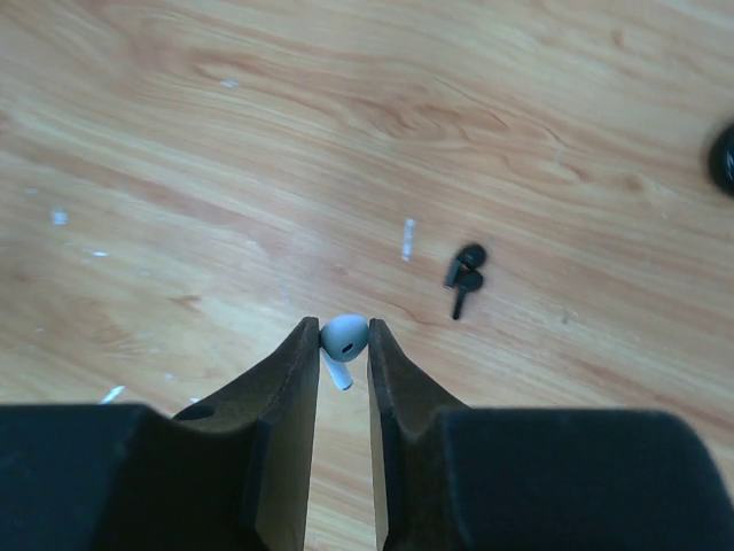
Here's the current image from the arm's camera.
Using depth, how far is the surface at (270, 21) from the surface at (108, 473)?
The Euclidean distance from the surface at (270, 21) to the surface at (108, 473) measures 31 centimetres.

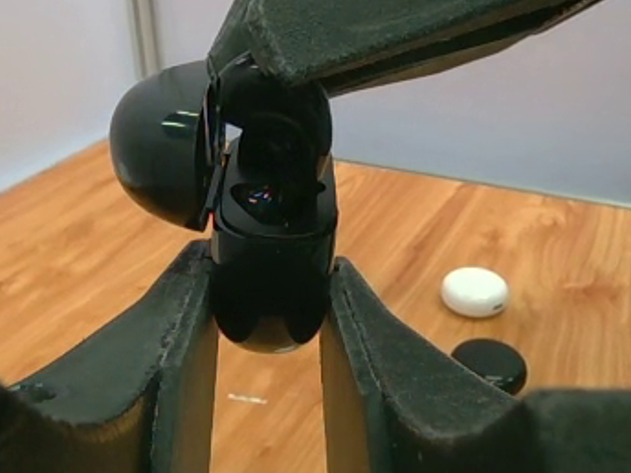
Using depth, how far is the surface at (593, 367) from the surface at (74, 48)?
The Euclidean distance from the surface at (593, 367) to the surface at (74, 48) measures 68 centimetres.

